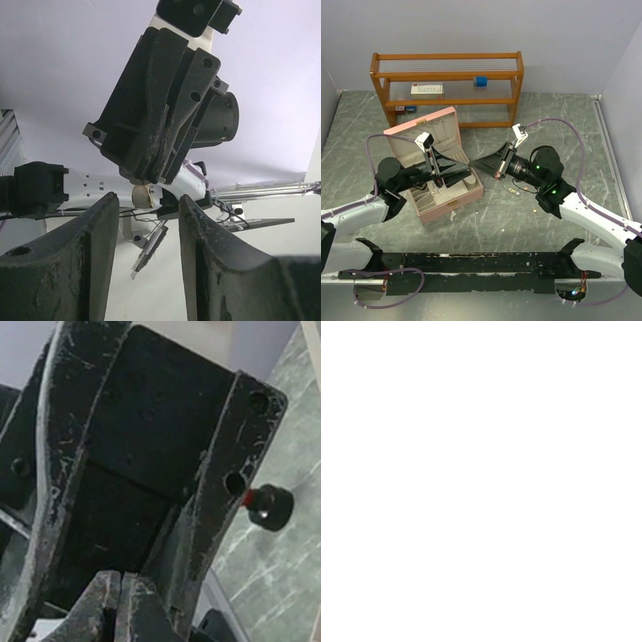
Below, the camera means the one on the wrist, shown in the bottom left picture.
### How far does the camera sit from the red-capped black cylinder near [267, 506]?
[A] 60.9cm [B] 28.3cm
[A] 60.9cm

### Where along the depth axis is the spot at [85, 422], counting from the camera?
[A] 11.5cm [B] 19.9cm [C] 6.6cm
[B] 19.9cm

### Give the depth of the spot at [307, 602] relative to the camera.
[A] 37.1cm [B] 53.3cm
[B] 53.3cm

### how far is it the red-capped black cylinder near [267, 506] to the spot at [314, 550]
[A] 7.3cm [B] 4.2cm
[A] 7.3cm

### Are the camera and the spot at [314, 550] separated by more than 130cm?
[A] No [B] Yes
[A] No

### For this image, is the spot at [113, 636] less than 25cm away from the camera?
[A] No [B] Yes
[B] Yes

